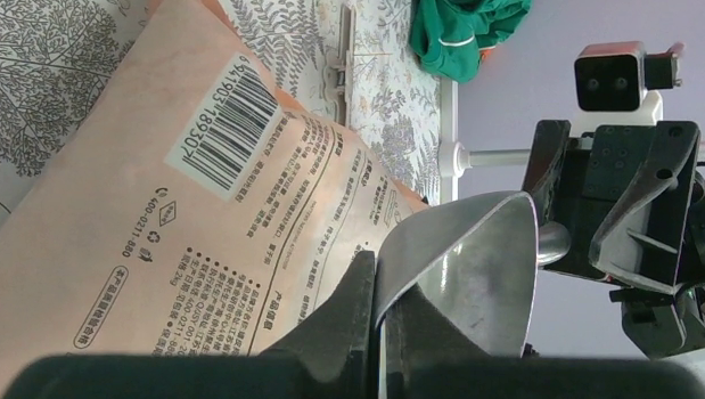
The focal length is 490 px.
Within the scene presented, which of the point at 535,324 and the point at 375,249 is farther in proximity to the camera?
the point at 535,324

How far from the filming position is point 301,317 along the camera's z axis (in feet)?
0.748

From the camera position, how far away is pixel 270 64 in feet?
1.196

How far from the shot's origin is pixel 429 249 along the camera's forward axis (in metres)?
0.127

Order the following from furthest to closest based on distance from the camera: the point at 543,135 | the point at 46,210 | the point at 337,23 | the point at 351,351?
the point at 337,23
the point at 543,135
the point at 46,210
the point at 351,351

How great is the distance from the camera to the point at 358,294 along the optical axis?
105 mm

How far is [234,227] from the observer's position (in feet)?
0.711

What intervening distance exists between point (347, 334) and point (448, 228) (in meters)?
0.064

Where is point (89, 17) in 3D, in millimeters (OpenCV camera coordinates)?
(-124, -86, 239)

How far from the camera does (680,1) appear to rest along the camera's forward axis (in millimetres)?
655

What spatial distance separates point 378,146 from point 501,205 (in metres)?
0.390

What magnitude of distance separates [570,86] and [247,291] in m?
0.689

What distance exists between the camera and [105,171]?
18.9 centimetres

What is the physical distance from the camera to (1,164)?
207 millimetres

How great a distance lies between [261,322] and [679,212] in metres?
0.230

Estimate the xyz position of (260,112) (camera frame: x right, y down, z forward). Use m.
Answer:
(-0.042, -0.040, 0.227)

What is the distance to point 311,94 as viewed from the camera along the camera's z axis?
16.32 inches

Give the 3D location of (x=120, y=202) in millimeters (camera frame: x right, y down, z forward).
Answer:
(-86, 1, 188)

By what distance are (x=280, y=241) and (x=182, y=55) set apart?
9.4 centimetres

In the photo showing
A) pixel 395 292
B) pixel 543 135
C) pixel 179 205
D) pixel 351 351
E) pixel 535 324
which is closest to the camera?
pixel 351 351

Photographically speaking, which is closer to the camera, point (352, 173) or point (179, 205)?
point (179, 205)

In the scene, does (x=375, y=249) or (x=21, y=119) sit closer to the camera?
(x=21, y=119)

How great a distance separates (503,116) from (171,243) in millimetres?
701
